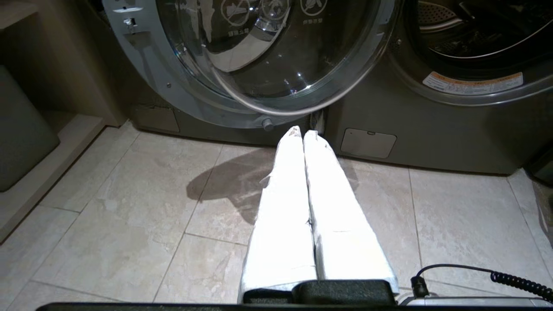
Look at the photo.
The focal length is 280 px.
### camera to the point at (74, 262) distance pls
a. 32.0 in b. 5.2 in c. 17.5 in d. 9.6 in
a

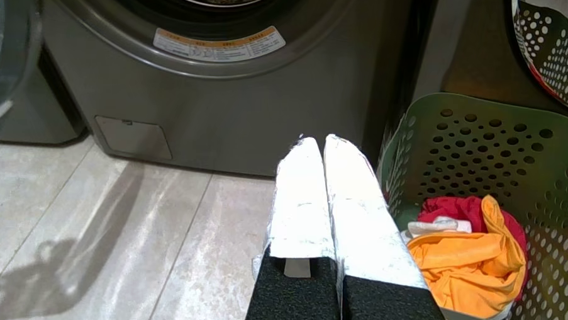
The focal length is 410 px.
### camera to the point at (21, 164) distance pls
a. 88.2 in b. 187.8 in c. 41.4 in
c

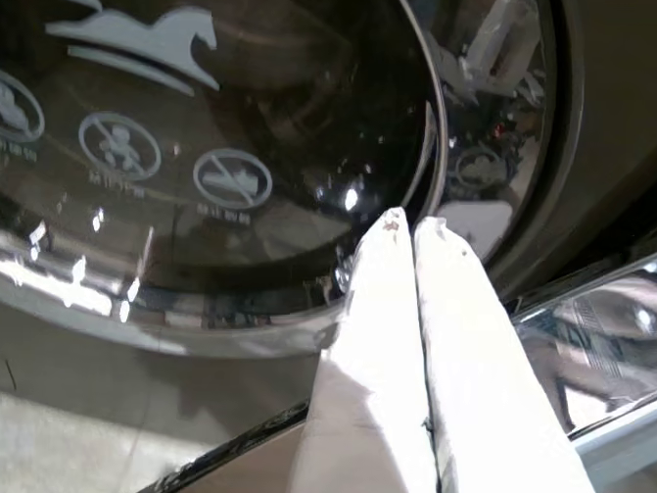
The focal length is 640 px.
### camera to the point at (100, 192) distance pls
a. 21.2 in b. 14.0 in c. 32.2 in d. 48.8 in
a

